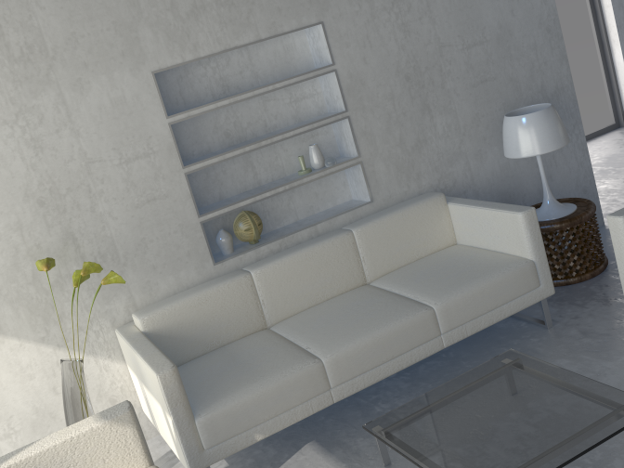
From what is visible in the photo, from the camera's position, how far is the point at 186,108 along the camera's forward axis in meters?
4.14

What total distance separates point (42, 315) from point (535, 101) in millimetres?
2957

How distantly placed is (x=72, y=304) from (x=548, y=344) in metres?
2.12

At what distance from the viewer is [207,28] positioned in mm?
3919

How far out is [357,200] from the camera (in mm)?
4536

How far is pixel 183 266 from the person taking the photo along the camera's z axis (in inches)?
158

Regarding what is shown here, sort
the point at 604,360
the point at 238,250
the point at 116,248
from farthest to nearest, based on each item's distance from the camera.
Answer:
the point at 238,250, the point at 116,248, the point at 604,360

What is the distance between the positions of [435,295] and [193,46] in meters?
1.63

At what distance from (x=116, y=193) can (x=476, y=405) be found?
1883mm

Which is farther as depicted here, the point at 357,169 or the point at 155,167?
the point at 357,169

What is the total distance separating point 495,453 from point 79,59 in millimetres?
2429

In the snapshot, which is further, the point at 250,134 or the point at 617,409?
the point at 250,134

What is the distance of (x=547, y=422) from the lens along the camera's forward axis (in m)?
2.83

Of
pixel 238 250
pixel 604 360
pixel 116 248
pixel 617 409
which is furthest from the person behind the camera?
pixel 238 250

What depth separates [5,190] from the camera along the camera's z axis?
3627mm

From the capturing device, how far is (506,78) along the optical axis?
15.3 ft

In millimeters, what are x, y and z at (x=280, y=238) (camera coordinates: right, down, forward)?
(-158, 20, 4200)

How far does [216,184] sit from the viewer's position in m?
4.25

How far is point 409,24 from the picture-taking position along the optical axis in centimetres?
438

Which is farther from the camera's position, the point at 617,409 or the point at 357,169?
the point at 357,169

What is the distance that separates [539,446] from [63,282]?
2203 millimetres

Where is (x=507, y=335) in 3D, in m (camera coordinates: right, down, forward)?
(0.94, 0.49, 4.01)

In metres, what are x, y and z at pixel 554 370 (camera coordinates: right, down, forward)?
(0.92, 0.51, 3.16)
